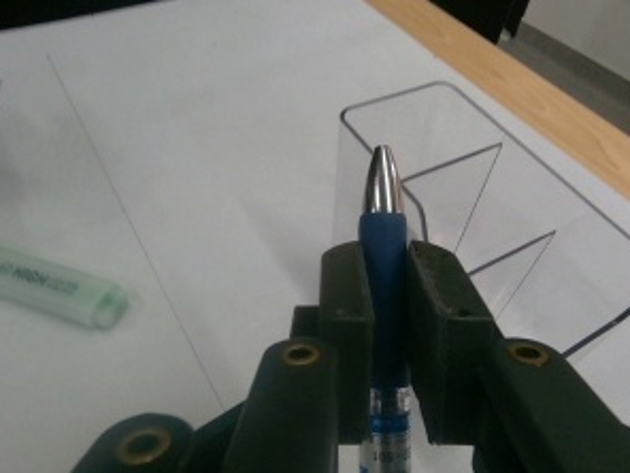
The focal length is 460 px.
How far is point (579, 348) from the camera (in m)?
0.153
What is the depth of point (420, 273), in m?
0.087
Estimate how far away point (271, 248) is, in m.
0.277
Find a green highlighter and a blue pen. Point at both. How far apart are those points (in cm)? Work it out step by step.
Green highlighter: pixel (26, 280), depth ≈ 23.6 cm
Blue pen: pixel (384, 222), depth ≈ 9.4 cm
Gap in the image plane ≈ 17.2 cm
Depth gap = 23.6 − 9.4 = 14.2 cm
Total distance = √(gap in the image plane² + depth gap²) = √(17.2² + 14.2²) = 22.3 cm
